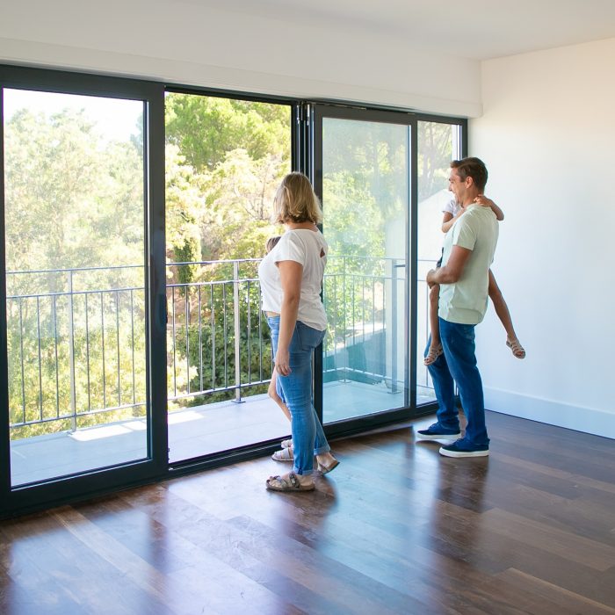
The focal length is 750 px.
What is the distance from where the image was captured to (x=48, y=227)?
3459 millimetres

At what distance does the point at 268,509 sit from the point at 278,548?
1.45 ft

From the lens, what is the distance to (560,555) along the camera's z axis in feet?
9.77

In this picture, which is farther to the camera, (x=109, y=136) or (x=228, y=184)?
(x=228, y=184)

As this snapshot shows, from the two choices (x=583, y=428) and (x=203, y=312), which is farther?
(x=203, y=312)

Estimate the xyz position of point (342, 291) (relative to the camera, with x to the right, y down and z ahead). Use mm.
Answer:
(218, -102, 4695)

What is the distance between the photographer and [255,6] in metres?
3.75

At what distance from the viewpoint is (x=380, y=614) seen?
2.52 m

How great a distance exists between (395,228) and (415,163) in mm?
445

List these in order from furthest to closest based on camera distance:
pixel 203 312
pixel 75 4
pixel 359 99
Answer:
pixel 203 312 > pixel 359 99 > pixel 75 4

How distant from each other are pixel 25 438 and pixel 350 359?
2.06 meters

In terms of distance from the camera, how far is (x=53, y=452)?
3613 millimetres

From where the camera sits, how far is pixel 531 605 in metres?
2.57

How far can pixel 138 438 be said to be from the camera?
3.85 meters

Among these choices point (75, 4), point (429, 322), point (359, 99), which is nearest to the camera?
point (75, 4)

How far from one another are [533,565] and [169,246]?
23.7 ft

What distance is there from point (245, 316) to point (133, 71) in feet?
18.8

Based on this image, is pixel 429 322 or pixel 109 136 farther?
pixel 429 322

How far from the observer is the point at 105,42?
3.39 meters

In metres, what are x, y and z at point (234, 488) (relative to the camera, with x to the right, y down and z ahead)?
(-0.37, 0.91, 3.76)

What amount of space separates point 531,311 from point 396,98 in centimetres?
168

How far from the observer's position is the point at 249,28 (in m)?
3.92

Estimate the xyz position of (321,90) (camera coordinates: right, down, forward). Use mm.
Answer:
(78, -1238, 4254)
